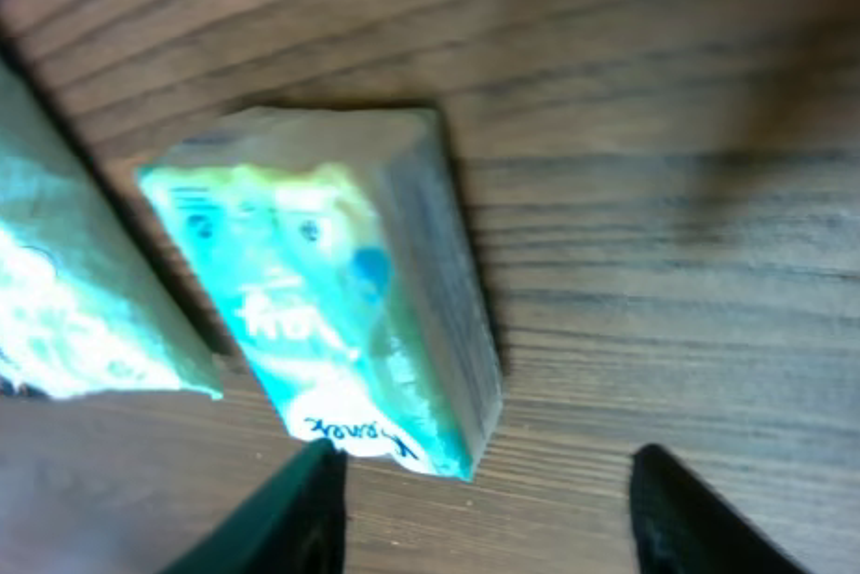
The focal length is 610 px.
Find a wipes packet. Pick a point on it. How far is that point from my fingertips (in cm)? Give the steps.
Where the fingertips would meet: at (503, 472), depth: about 9.5 cm
Wipes packet: at (300, 198), depth: about 9.1 cm
Ahead = object depth - fingertip depth = 9.1 - 9.5 = -0.4 cm
Right of the fingertips: about -3.1 cm
Down from the fingertips: about -4.3 cm
Distance = sqrt(ahead^2 + right^2 + down^2) = sqrt((-0.4)^2 + (-3.1)^2 + (-4.3)^2) = 5.3 cm
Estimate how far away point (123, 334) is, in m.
0.151
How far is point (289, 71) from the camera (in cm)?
11.2
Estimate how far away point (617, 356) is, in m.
0.128
